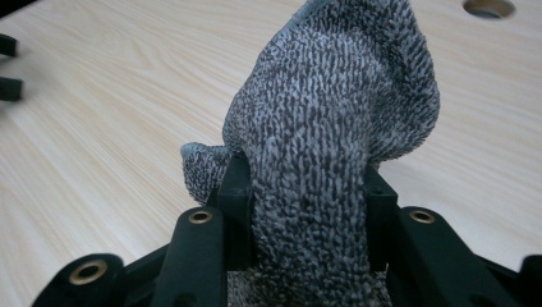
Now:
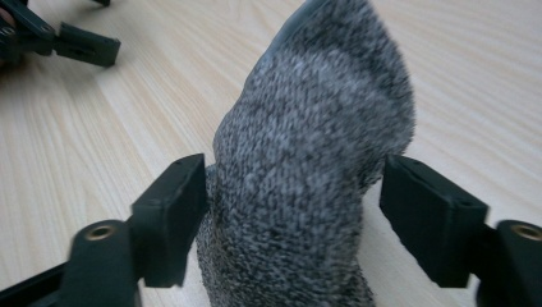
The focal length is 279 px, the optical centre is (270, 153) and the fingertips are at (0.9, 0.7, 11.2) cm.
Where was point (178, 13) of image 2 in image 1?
[74, 54]
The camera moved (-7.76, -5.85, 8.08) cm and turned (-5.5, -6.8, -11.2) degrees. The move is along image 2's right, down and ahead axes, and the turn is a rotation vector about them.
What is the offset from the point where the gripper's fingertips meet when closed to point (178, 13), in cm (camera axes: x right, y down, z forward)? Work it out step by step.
Match in image 1: (74, 54)
Lens distortion: small
Without the rotation = (74, 54) rotated by (5.5, 6.8, 11.2) degrees = (137, -2)
Parallax in x = 137 - 178 = -41 px
Pixels from centre = 137 - 270 = -133 px
Depth = (focal length * move right - pixels from centre * move ahead) / parallax = (279 * (-7.76) - (-133) * 8.08) / (-41) = (-2165.04 - (-1074.64)) / (-41) = -1090.4 / (-41) = 26.6 cm
Right of the camera: about -8.8 cm
Down from the camera: about -13.5 cm
From the fingertips = (right, down, depth) - fingertips = (-8.8, -13.5, 26.6) - (0.9, 0.7, 11.2) = (-9.7, -14.2, 15.4) cm
Would closing now pinch that exact spot? no
